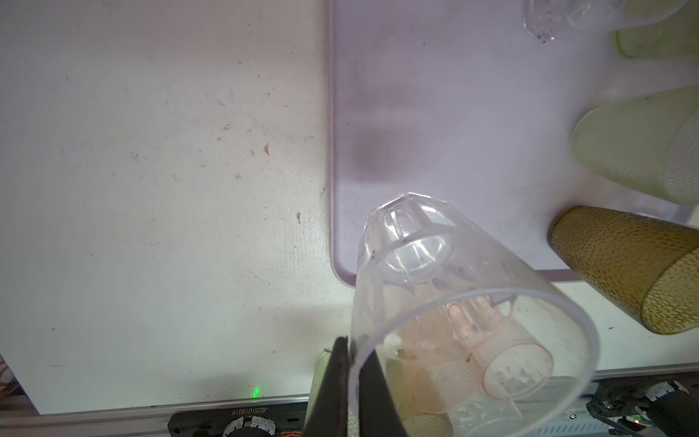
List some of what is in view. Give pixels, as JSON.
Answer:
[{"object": "clear faceted glass", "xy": [453, 302]}]

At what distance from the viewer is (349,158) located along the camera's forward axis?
0.21 m

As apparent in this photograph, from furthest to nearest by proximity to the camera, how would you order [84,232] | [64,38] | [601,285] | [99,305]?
[99,305] → [84,232] → [601,285] → [64,38]

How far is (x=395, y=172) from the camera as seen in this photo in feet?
0.73

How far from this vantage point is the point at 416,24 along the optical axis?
0.18 metres

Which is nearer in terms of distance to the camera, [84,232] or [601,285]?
[601,285]

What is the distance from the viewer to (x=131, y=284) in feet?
0.80

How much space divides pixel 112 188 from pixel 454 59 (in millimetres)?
304

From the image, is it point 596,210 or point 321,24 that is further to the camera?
point 596,210

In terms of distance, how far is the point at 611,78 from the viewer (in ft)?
0.69

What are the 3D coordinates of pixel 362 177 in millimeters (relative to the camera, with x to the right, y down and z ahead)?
(11, -32, 222)

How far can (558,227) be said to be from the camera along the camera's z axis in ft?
0.81

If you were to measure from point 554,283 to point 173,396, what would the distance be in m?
0.48

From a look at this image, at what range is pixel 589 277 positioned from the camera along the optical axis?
21.3 centimetres

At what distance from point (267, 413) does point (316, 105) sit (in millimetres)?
355

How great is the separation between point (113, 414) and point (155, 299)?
0.18 m

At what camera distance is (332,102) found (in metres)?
0.19

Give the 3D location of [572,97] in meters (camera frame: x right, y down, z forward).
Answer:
(0.194, -0.096, 0.213)
